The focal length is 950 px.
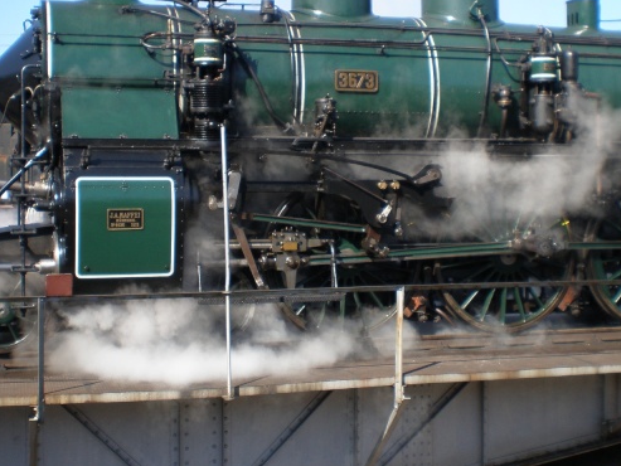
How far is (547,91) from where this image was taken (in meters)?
9.30

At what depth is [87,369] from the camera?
25.0ft

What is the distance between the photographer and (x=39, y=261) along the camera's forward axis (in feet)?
26.9

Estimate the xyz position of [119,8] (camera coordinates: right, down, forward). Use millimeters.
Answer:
(-1728, -2032, 8586)

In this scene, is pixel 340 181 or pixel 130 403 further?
pixel 340 181

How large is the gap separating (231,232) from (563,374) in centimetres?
309

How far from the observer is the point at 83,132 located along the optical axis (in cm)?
805

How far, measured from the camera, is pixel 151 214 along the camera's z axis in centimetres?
783

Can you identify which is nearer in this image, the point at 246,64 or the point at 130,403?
the point at 130,403

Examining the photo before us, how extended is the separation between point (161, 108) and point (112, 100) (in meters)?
0.42

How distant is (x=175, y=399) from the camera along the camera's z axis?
723 cm

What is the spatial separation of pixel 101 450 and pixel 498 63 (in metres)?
5.32

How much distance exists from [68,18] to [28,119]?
1.14 m

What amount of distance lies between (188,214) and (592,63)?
4.57 meters

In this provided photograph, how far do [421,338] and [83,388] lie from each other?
3.26 meters

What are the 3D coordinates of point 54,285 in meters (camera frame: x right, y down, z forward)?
(-1.99, 0.41, 7.53)

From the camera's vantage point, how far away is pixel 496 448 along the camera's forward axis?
8143mm

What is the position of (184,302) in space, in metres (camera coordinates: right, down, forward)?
(-1.07, 0.59, 8.19)

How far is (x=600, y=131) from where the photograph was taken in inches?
373

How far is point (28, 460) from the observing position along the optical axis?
23.3ft

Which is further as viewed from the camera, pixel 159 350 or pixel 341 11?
pixel 341 11
